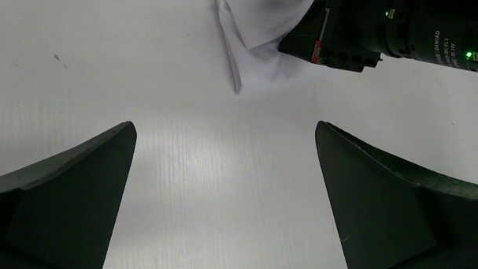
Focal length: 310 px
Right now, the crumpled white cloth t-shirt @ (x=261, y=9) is 0.250m from the gripper tips.
